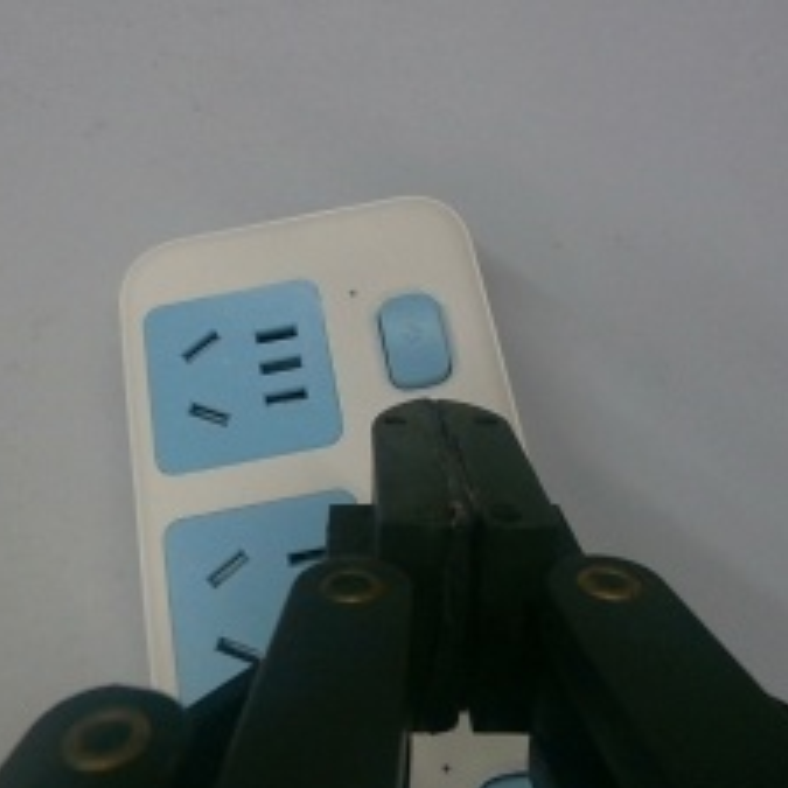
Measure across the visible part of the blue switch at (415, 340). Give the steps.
Real size ≈ 1.2 cm
Edges: (383, 347), (445, 335)
Size in pixels = √((445 − 383)² + (347 − 335)²) = 63 px
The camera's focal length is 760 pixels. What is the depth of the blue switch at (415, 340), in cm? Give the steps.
Depth = focal length × real size ÷ size in pixels = 760 × 1.2 ÷ 63 = 14.5 cm
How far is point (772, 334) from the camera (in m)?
0.167
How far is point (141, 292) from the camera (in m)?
0.149
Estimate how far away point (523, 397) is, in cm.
16.7
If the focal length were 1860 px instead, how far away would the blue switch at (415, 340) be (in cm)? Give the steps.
Depth = focal length × real size ÷ size in pixels = 1860 × 1.2 ÷ 63 = 35.4 cm
